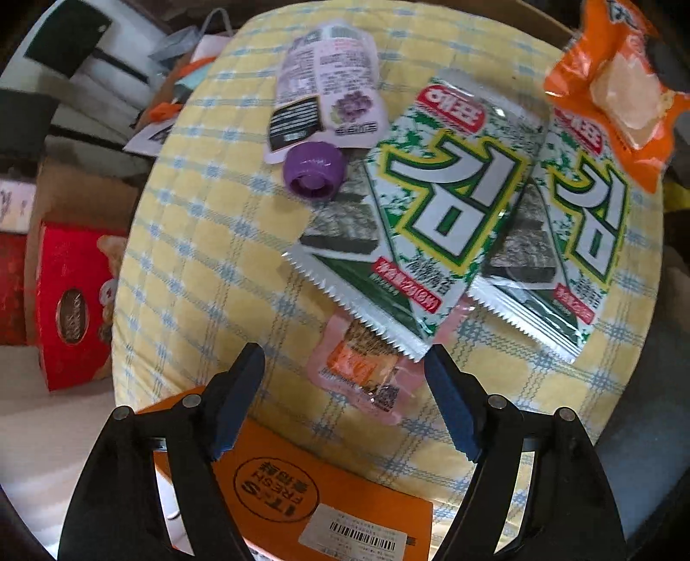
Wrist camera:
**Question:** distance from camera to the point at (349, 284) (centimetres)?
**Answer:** 11.4cm.

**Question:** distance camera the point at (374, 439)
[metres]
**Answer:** 0.123m.

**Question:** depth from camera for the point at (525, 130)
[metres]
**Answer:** 0.100m.

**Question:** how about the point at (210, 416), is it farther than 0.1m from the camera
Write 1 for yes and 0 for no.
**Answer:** 0

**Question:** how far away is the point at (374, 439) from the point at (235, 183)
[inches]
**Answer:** 6.7in.

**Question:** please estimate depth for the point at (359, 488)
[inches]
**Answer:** 4.5in.

